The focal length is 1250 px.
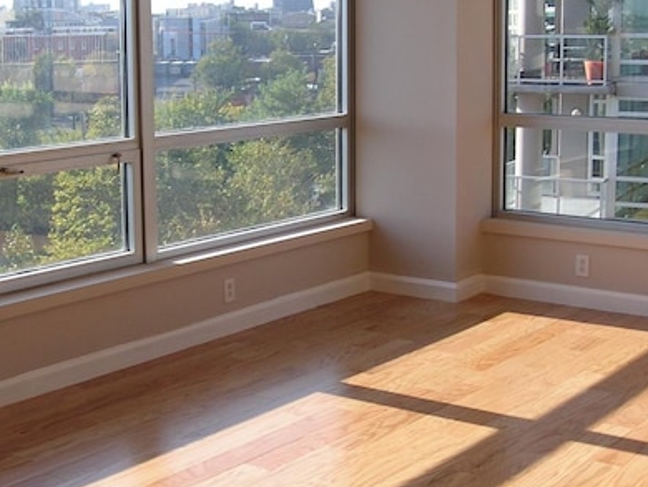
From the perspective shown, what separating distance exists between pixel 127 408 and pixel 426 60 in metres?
2.41

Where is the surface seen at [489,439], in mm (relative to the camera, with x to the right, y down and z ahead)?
(553, 657, 4217)

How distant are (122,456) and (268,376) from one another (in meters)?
1.00

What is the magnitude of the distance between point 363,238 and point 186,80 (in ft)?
4.71

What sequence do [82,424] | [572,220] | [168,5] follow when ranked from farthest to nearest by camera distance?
[572,220] > [168,5] > [82,424]

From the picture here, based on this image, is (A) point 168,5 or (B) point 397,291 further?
(B) point 397,291

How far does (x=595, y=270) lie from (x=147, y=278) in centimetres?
221

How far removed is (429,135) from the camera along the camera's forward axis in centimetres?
606

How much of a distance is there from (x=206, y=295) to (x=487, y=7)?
2.01 metres

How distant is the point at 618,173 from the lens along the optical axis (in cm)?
598

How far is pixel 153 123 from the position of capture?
5.13m

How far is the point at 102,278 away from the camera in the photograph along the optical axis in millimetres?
4891

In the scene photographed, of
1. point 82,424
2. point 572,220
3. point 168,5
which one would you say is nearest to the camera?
point 82,424

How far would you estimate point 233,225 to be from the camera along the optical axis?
5.67m

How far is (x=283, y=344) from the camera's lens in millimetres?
5386

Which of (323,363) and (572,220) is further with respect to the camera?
(572,220)

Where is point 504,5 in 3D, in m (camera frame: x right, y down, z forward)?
(0.88, -1.16, 6.16)

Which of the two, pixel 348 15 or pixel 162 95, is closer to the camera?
pixel 162 95

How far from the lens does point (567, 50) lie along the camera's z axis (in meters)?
6.05

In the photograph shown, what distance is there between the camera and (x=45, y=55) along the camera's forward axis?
4694 mm

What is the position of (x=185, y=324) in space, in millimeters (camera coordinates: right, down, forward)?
(-590, 346, 5314)

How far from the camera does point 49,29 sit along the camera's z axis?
4699 mm

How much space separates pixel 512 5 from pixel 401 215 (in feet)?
3.80
